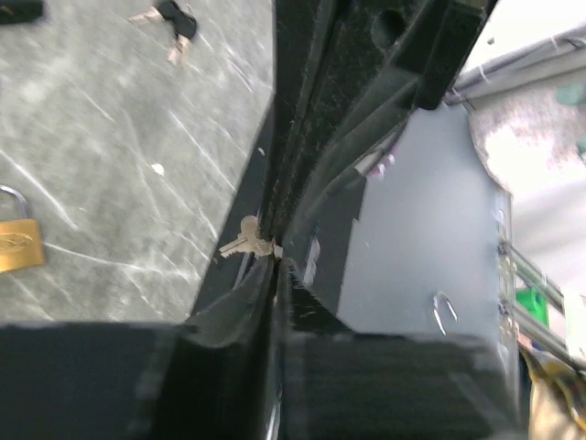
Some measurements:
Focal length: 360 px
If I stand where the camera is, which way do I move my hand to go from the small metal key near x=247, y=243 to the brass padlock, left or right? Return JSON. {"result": "left"}
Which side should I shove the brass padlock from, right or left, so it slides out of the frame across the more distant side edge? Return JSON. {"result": "left"}
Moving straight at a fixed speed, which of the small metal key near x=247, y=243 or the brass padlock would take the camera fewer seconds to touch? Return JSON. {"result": "the small metal key"}
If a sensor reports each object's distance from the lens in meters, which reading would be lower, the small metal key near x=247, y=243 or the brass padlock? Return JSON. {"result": "the small metal key"}
